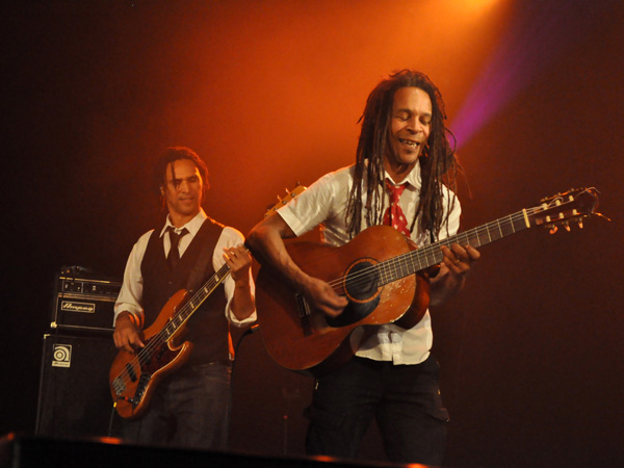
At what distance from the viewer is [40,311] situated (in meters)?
5.30

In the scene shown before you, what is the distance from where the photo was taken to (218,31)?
5488 mm

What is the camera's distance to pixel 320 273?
124 inches

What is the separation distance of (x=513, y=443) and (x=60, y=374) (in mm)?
3070

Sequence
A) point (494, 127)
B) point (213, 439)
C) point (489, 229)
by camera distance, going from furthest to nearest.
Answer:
point (494, 127) → point (213, 439) → point (489, 229)

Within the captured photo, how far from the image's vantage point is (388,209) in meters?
3.17

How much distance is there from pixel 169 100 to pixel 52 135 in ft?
3.19

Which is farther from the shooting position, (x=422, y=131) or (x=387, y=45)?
(x=387, y=45)

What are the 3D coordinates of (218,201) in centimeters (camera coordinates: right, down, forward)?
(-72, -25, 530)

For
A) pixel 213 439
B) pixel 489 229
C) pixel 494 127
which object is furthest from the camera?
pixel 494 127

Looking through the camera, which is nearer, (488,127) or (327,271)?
(327,271)

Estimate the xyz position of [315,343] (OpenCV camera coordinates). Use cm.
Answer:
(2, 48, 300)

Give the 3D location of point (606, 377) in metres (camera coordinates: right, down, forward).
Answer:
(1.97, 0.96, 4.56)

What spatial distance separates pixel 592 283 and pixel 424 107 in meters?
2.16

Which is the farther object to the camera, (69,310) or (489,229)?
(69,310)

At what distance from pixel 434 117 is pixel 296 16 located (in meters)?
2.54

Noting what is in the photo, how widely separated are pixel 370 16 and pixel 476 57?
906 millimetres

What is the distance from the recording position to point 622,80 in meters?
4.68

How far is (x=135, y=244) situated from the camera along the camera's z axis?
192 inches

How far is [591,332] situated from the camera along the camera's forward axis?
4605 mm

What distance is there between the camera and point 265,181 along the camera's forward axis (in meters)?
5.34

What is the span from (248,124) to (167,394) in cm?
226

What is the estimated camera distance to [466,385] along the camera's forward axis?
4.82m
